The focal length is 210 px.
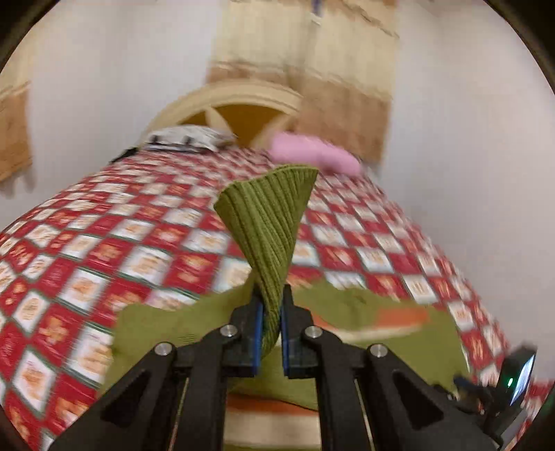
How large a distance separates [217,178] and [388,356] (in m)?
0.82

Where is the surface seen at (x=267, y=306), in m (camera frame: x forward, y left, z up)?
(0.096, 0.002, -0.032)

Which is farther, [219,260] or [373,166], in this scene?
[373,166]

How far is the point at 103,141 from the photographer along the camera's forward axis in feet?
4.53

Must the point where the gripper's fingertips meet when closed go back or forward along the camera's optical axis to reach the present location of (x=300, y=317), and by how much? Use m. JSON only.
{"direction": "back", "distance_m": 0.046}

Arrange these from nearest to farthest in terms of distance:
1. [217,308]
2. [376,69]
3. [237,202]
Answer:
[237,202]
[217,308]
[376,69]

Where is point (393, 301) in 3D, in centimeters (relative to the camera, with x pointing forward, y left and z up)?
(33.9, -22.9, -12.0)

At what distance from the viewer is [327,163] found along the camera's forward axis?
1.07m

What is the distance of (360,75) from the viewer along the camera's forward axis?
114.5cm

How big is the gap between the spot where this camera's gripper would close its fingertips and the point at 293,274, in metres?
0.25

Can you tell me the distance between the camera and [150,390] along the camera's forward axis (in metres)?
0.04

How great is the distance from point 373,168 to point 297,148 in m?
0.85

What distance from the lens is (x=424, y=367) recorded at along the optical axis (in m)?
0.20

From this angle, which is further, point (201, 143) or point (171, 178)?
point (201, 143)

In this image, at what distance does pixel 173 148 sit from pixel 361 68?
147.6 cm

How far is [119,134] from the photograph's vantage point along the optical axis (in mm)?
1373

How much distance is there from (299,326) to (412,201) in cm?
208.7

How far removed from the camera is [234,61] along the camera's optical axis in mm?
1149

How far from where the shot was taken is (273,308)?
3.77 inches

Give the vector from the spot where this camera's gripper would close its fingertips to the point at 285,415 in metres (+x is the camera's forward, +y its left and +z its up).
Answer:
(0.031, -0.015, -0.148)

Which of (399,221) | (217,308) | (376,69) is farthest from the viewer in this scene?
(376,69)

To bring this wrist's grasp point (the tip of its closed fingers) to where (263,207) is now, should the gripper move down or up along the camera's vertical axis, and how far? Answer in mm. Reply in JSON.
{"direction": "up", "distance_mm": 47}

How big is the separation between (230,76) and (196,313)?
161.0 cm

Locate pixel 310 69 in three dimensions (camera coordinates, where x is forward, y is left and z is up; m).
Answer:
(1.150, -0.282, 1.200)

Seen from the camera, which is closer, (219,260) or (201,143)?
(219,260)

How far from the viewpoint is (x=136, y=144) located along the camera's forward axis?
4.698 ft

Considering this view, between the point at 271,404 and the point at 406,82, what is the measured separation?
2.11m
